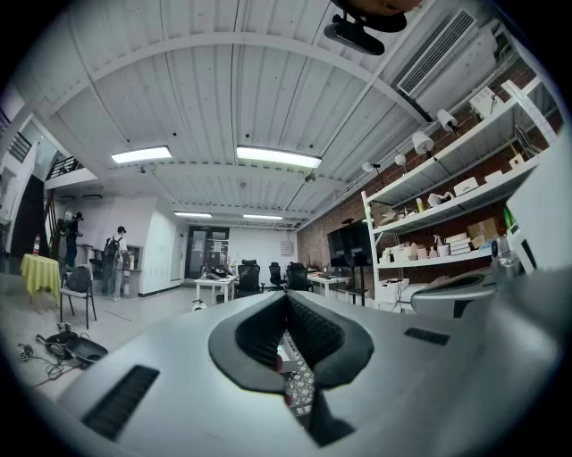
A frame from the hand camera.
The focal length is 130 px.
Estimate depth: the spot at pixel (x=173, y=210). Around 372.6 centimeters.
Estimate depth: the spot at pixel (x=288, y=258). Around 558.7 centimeters.
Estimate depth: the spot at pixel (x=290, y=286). Around 300.7 centimeters.
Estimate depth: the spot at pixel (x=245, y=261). Around 314.8 centimeters.
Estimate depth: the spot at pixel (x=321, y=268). Around 381.5 centimeters.
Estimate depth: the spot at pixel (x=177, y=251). Around 438.3 centimeters.
